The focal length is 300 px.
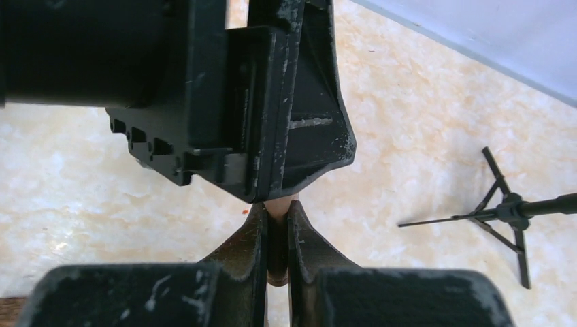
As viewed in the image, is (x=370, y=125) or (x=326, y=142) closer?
(x=326, y=142)

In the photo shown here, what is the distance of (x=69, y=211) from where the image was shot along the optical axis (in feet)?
0.995

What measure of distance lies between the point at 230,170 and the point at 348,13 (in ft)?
1.477

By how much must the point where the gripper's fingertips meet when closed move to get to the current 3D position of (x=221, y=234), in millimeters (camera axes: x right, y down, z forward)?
(-71, 56, 177)

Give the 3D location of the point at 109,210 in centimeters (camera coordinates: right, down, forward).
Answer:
(-19.1, 4.8, 31.1)

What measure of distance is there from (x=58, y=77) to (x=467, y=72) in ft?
1.757

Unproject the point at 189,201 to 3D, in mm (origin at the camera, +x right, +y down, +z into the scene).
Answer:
(-111, 40, 329)

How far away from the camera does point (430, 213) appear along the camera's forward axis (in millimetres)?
382

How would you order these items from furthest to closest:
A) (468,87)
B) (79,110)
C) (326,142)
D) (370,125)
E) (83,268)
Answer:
(468,87) > (370,125) > (79,110) > (326,142) > (83,268)

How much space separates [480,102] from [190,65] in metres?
0.503

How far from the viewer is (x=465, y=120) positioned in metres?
0.437

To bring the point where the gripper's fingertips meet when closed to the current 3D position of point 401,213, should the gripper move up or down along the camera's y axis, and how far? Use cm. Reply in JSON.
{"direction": "down", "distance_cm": 4.1}

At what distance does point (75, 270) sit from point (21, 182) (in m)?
0.370

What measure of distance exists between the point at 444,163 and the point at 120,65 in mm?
424

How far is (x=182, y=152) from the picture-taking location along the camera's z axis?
0.081m

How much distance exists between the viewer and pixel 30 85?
6.8 cm

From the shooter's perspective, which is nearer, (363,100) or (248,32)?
(248,32)

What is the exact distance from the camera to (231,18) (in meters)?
0.408

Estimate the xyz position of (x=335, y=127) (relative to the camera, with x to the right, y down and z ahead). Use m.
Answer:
(0.021, -0.017, 0.131)

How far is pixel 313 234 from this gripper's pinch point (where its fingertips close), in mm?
52

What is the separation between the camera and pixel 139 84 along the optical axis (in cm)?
8.2

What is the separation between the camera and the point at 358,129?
1.301 feet

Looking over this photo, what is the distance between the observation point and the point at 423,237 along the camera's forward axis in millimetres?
371

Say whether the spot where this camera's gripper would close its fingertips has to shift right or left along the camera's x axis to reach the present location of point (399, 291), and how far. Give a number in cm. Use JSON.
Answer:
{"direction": "right", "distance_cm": 1.6}

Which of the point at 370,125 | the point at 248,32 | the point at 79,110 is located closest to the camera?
the point at 248,32

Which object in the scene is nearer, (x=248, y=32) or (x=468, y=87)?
(x=248, y=32)

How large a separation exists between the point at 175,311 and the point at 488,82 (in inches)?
22.39
